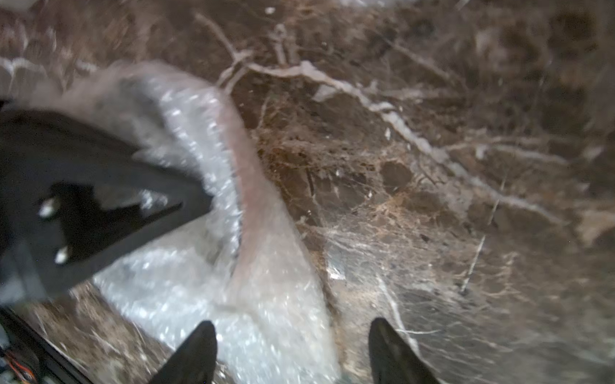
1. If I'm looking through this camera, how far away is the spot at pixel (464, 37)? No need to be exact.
5 inches from the camera.
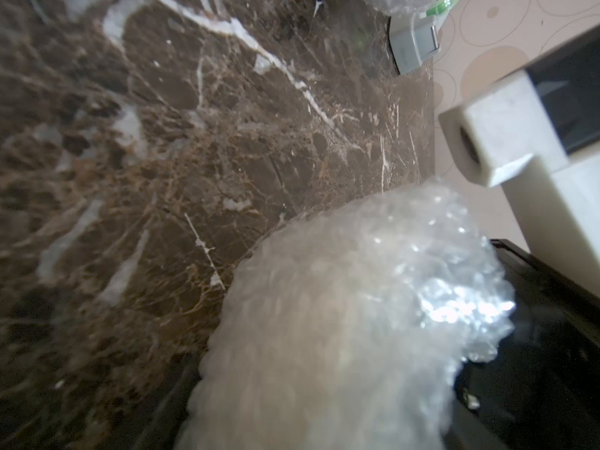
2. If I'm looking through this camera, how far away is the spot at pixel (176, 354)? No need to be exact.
4 inches from the camera.
